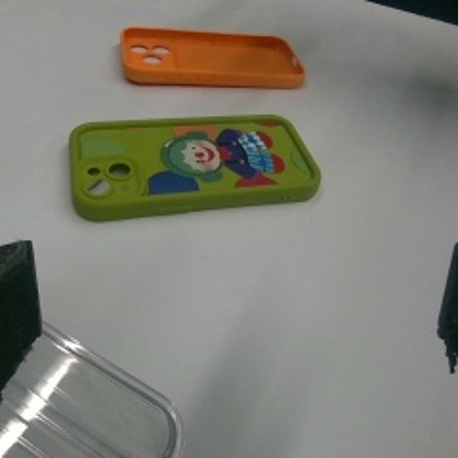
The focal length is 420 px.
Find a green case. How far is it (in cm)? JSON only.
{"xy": [189, 165], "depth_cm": 25.4}
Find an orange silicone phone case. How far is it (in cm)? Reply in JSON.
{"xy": [170, 56], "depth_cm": 35.6}
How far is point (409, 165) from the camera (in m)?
0.300
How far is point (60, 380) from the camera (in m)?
0.173
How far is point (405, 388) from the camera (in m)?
0.189
